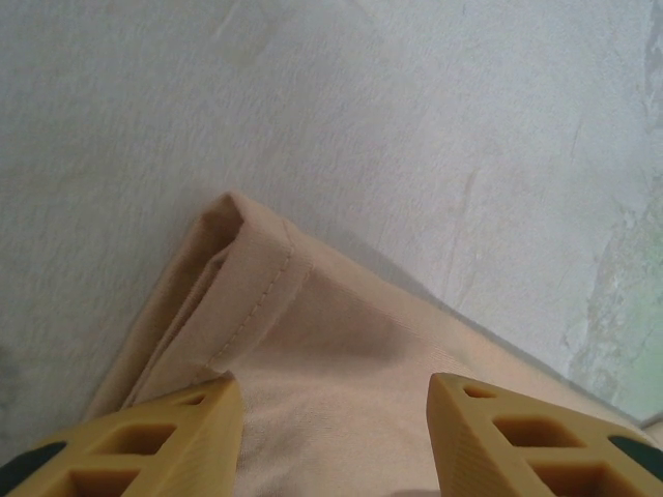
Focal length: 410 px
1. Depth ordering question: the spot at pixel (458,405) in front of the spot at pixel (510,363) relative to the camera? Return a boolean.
True
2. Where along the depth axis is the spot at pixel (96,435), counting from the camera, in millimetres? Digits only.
67
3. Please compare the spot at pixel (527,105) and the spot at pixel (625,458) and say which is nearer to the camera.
spot at pixel (625,458)
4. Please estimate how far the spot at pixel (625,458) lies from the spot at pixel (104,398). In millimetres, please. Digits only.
91
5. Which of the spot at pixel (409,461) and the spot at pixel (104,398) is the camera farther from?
spot at pixel (409,461)
